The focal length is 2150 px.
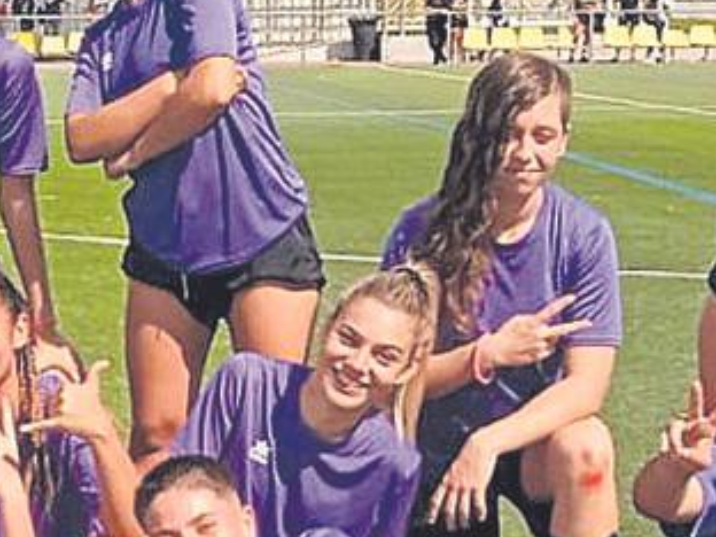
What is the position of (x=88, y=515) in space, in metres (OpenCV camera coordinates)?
(-0.65, 0.60, 5.21)

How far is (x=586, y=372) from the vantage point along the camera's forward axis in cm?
495

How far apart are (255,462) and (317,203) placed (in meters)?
10.6

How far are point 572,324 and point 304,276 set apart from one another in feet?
2.51

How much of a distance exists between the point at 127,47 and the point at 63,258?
7053 millimetres

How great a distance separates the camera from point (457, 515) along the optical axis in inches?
189

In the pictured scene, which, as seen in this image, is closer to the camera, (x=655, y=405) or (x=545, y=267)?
(x=545, y=267)

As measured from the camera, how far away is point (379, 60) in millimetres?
39722

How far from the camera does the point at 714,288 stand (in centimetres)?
520

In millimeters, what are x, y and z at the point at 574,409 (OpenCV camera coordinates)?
(470, 313, 4893)

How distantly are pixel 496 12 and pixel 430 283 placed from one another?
35.2 m

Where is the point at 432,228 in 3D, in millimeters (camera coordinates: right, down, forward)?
(165, -92, 5045)

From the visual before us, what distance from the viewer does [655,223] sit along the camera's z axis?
46.4 ft

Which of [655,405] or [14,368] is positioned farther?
[655,405]

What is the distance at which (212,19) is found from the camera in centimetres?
527

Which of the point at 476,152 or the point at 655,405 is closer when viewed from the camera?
the point at 476,152

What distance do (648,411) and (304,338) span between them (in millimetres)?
3248

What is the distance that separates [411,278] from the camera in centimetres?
467

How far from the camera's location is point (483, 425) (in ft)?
16.7

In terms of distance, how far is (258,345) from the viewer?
17.8 feet

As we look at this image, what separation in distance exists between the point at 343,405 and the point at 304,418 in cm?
14
